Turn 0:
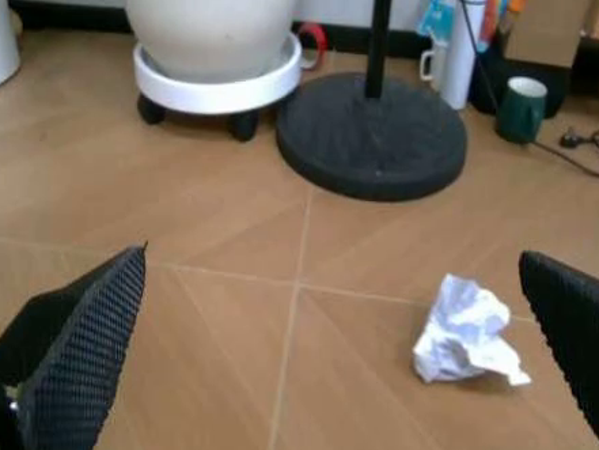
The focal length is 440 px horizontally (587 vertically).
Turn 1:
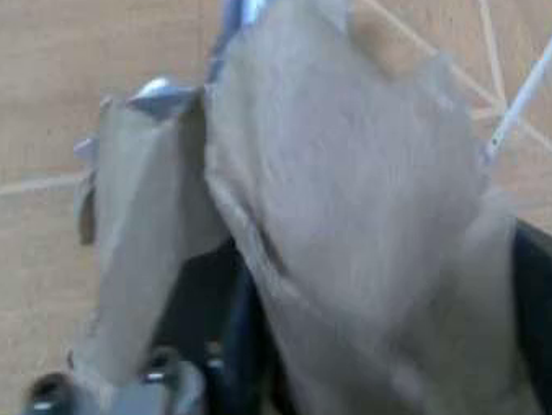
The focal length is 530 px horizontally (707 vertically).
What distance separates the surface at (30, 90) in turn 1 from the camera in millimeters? 200 millimetres
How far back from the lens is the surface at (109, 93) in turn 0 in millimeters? 1125 millimetres
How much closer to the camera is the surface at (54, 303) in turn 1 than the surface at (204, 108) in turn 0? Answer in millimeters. 743 millimetres
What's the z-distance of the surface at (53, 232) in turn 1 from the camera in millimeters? 181 millimetres
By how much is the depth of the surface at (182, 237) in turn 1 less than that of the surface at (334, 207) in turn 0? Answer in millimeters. 704 millimetres
